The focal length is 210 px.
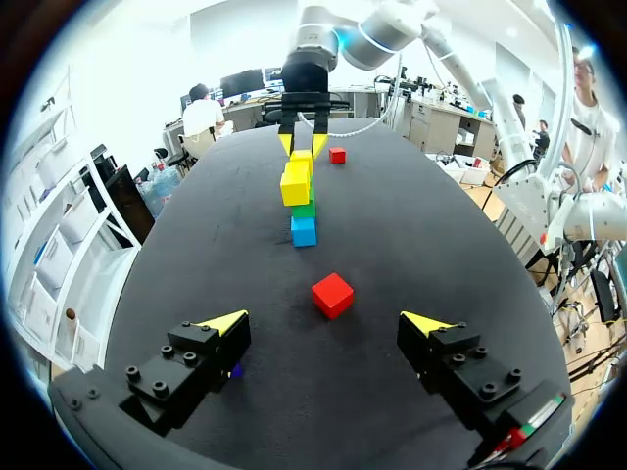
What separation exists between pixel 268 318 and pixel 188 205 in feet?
1.07

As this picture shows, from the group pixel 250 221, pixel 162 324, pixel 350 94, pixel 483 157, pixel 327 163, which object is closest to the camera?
pixel 162 324

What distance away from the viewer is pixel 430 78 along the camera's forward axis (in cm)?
156.8

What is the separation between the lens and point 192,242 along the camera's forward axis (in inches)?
11.49

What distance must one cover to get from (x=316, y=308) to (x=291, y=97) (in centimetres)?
30.6

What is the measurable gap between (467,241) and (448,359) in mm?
285

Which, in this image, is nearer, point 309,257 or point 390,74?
point 309,257

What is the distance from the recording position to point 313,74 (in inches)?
8.87

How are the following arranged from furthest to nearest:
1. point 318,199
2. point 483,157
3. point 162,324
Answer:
point 483,157
point 318,199
point 162,324

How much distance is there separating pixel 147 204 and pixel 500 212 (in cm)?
343.5

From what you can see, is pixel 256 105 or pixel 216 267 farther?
pixel 256 105

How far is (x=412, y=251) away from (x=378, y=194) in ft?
0.45

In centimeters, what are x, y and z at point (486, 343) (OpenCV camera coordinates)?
(18.8, 11.9, 15.9)

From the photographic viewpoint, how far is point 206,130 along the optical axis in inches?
61.65

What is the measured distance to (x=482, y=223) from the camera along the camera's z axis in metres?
0.30

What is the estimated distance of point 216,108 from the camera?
63.36 inches

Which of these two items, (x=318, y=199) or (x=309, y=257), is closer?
(x=309, y=257)

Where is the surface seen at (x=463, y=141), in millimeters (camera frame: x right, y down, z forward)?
(1564, -1091, 1707)

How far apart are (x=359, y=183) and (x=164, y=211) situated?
1.429 ft

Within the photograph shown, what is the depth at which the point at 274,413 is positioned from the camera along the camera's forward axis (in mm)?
134

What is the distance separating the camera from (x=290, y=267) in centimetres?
25.4

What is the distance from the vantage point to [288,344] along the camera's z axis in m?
0.19

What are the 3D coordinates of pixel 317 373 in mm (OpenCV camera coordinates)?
(-5, 125, 164)
